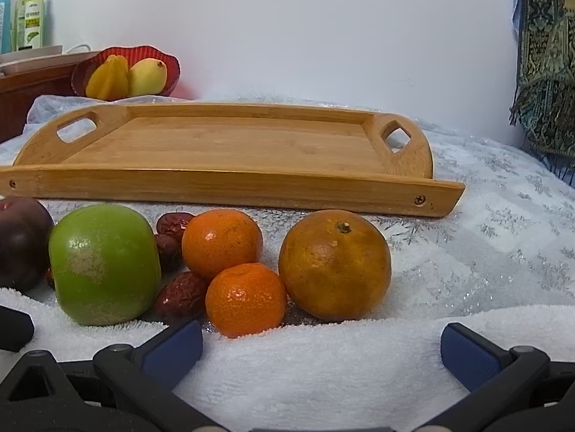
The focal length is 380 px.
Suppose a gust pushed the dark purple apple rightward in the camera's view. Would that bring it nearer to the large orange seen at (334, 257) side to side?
Yes
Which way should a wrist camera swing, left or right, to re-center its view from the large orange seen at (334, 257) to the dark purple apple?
Left
